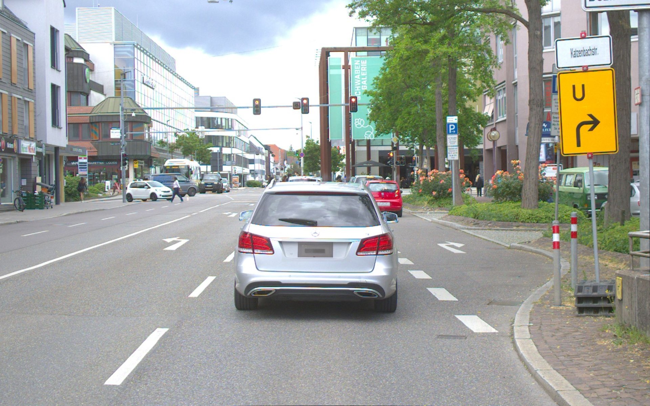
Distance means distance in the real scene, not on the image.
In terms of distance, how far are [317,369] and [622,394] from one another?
2.50 meters

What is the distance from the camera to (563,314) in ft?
41.6

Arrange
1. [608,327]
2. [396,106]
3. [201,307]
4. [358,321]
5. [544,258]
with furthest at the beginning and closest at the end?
1. [396,106]
2. [544,258]
3. [201,307]
4. [358,321]
5. [608,327]

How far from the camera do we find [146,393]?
8.27 meters

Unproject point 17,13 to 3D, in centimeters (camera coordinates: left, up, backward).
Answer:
(1491, 899, -5669)

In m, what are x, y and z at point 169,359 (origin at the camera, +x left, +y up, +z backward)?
(1.29, -1.35, -9.80)

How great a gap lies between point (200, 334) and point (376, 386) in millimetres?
3167

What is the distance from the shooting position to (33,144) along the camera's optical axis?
182 feet

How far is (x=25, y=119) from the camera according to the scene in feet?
180

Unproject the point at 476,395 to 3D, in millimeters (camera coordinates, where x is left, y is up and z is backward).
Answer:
(-1110, -1406, -8361)

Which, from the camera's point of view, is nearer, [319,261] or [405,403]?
[405,403]

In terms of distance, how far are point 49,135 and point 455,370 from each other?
181 ft

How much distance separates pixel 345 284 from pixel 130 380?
11.9 feet

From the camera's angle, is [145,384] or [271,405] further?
[145,384]

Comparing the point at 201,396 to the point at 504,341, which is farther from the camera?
the point at 504,341

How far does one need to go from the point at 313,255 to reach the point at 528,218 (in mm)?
22976

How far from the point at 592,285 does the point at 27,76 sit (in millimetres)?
43810

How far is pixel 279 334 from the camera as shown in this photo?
38.2ft

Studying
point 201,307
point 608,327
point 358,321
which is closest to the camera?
point 608,327

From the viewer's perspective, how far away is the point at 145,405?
7.88 metres

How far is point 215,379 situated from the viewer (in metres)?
8.96

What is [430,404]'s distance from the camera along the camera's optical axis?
8.04 meters

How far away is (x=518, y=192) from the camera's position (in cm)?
3738
